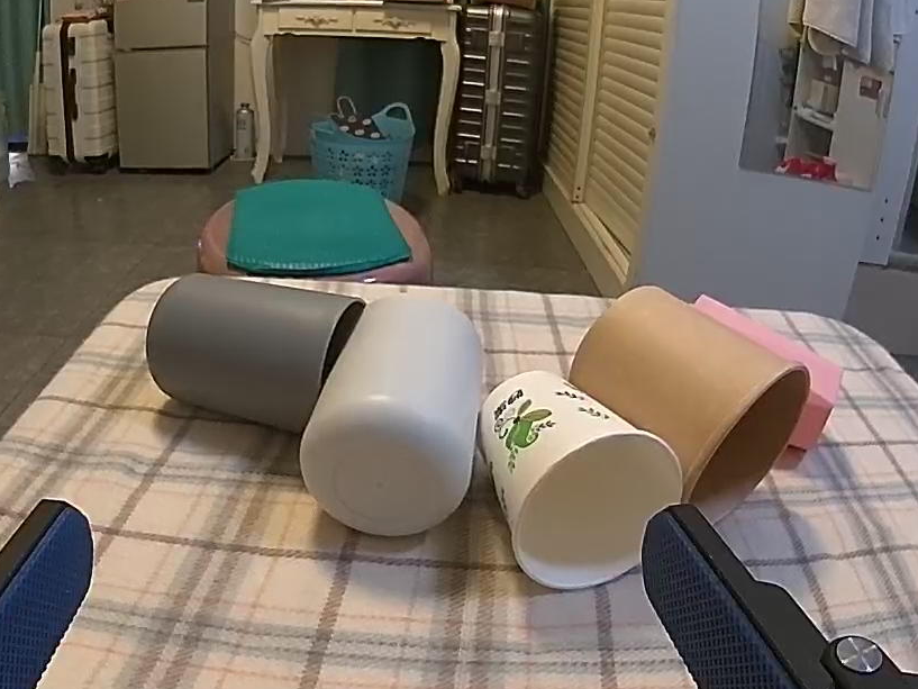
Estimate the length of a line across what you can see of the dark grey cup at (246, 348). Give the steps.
Physical span ~ 7.0 cm
Opposite edges: (229, 418), (264, 282)
Span in pixels = sqrt((264 - 229)**2 + (418 - 282)**2) = 140 px
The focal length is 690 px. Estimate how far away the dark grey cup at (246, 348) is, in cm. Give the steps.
Distance from the camera = focal length * physical span / span in pixels = 690 * 7.0 / 140 = 34.5 cm
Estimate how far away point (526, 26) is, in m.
2.274
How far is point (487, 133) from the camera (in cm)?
244.4
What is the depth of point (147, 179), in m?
2.662
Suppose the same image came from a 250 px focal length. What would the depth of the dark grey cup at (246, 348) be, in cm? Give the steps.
Distance from the camera = focal length * physical span / span in pixels = 250 * 7.0 / 140 = 12.5 cm
